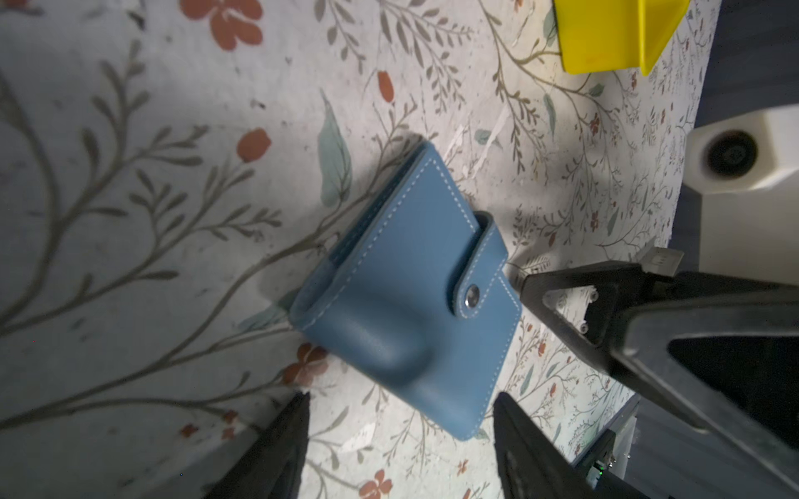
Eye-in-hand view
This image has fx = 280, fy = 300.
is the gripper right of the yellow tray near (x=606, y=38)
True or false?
False

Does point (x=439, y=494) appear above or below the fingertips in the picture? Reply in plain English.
In the picture, point (x=439, y=494) is below the fingertips.

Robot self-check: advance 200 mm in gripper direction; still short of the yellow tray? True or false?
False

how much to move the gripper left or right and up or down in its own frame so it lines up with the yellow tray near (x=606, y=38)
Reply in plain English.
To line the gripper up with the yellow tray near (x=606, y=38) in its own frame, it should move 106 mm to the right and 114 mm up.

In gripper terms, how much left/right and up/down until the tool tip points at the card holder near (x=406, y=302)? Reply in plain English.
Jog 3 mm to the right and 31 mm up.

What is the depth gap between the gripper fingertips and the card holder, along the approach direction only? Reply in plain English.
Roughly 14 mm ahead of the tips.

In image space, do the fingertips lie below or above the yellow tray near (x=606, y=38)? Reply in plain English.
In the image, the fingertips are below the yellow tray near (x=606, y=38).

